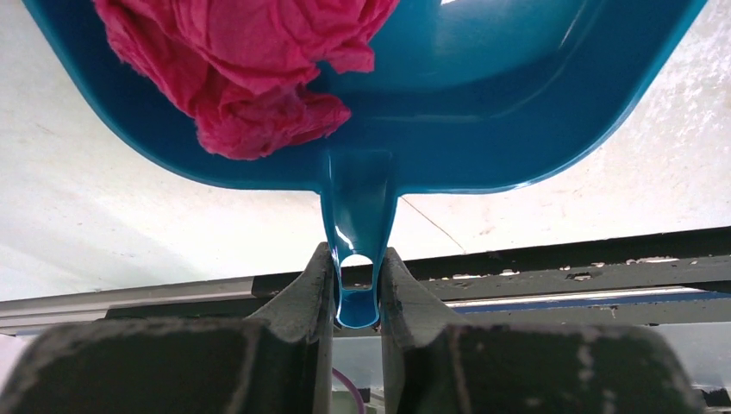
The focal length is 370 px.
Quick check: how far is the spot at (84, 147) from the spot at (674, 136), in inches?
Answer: 8 inches.
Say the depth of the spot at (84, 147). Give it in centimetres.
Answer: 14 centimetres.
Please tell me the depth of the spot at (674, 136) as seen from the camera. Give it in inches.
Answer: 5 inches.
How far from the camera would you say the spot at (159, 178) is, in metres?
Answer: 0.16 metres.
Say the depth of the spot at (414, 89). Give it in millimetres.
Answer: 107 millimetres.
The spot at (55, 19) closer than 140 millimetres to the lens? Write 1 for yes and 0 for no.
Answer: 1
